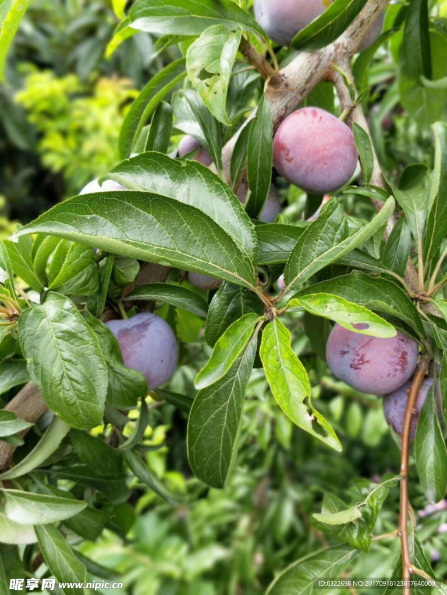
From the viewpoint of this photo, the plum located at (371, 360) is 435 millimeters away.
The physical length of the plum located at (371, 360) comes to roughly 43 millimeters.
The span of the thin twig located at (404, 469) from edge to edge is 3 millimeters.
